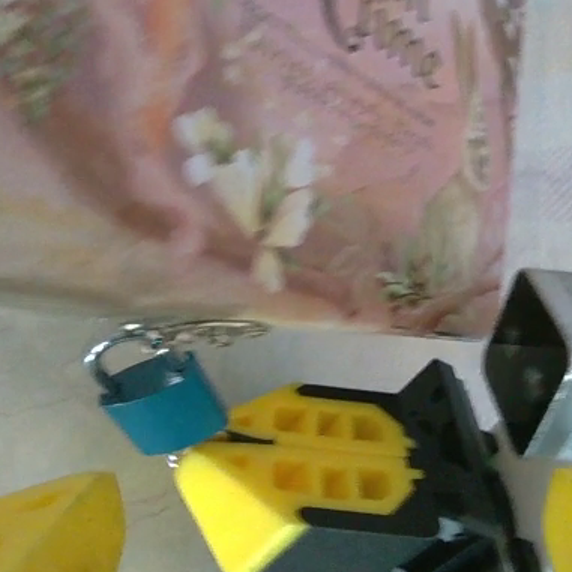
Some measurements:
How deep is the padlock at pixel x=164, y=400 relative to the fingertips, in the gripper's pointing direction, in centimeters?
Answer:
Approx. 4.6 cm.
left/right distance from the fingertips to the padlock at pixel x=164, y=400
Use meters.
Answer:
Left 0.040 m.
